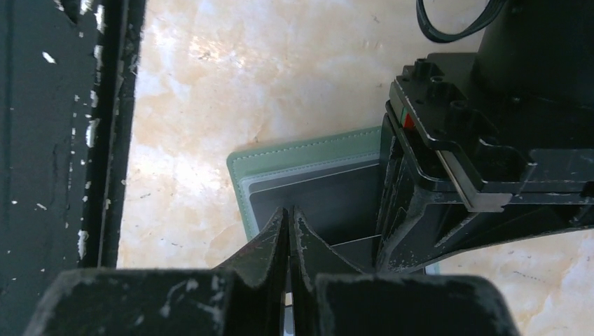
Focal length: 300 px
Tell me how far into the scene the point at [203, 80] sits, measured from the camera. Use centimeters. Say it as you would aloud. fifteen centimetres
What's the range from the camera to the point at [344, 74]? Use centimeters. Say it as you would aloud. fifteen centimetres
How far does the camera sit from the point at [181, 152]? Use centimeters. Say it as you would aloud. sixteen centimetres
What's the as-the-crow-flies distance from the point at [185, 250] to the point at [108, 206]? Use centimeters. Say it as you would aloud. five centimetres
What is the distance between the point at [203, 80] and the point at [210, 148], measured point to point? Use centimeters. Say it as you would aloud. three centimetres
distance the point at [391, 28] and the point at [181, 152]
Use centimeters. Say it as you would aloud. twelve centimetres
